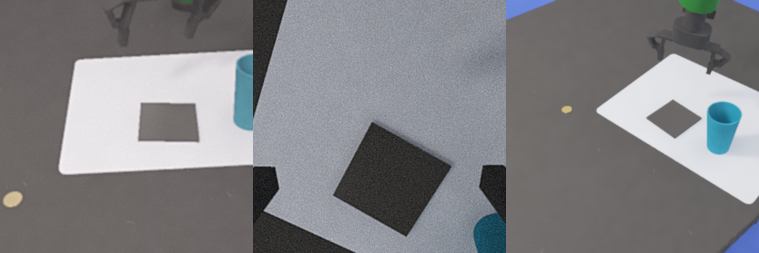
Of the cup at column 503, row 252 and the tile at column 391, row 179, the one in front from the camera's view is the cup.
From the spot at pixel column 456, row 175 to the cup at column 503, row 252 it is 7.5cm.
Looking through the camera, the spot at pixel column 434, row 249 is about 23.5cm away.
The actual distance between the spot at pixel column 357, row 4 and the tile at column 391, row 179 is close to 17.4cm.
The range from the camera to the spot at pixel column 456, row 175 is 22.0cm.
